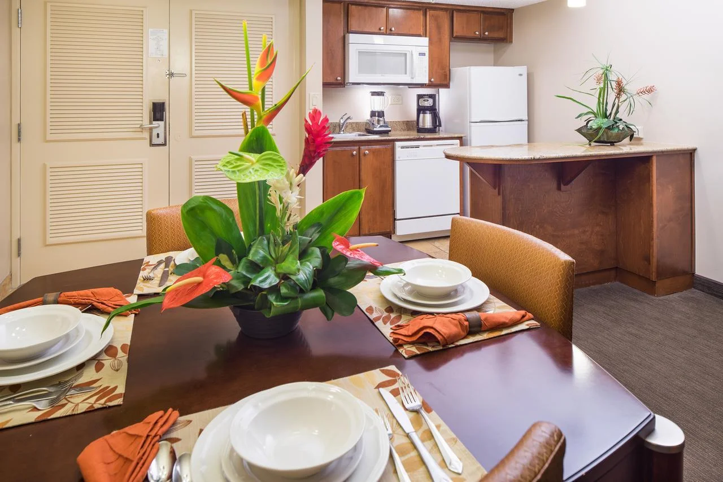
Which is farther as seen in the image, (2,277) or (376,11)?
(376,11)

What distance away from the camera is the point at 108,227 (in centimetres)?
361

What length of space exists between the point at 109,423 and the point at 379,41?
175 inches

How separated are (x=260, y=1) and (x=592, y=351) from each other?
3.41m

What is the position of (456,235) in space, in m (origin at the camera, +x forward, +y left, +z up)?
(1.47, -0.29, 0.02)

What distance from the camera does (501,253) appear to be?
4.17ft

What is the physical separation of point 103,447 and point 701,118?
12.1ft

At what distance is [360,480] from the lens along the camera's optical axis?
0.52 metres

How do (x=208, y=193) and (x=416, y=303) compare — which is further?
(x=208, y=193)

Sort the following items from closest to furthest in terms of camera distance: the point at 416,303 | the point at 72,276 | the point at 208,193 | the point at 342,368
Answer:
the point at 342,368, the point at 416,303, the point at 72,276, the point at 208,193

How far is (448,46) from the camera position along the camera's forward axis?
4852mm

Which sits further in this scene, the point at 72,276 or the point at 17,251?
the point at 17,251

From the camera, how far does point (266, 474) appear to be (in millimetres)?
529

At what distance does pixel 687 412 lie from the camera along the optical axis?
185 centimetres

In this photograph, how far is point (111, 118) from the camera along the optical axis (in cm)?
350

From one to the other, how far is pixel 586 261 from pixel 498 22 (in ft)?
9.88

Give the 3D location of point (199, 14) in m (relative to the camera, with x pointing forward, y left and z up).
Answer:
(3.59, 1.22, 1.70)

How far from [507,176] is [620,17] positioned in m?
1.84

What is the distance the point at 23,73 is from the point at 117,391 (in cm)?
347

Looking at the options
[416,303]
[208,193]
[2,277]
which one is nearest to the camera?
[416,303]

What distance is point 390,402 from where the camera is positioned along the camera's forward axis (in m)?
0.68

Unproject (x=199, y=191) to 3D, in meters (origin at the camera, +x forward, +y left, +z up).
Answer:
(3.79, 1.29, 0.40)

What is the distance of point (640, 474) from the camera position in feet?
2.10
